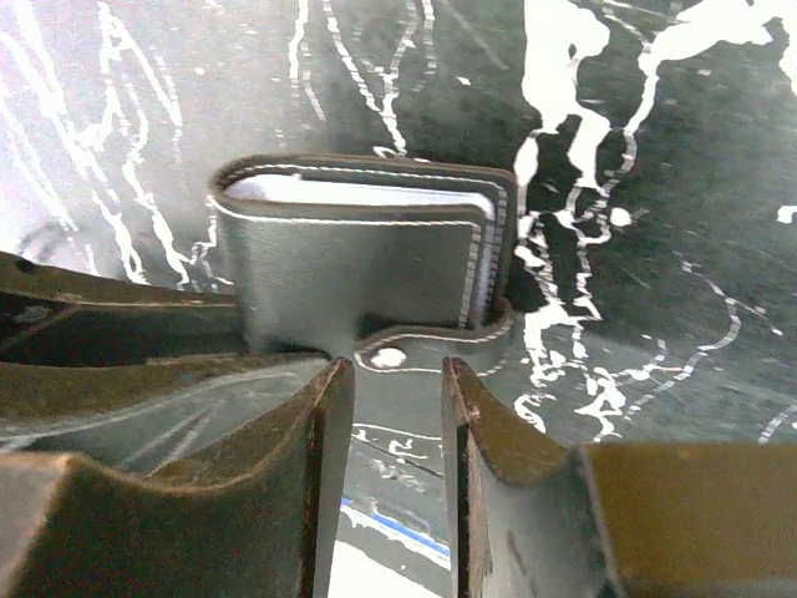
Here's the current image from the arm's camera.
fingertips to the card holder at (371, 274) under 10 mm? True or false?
False
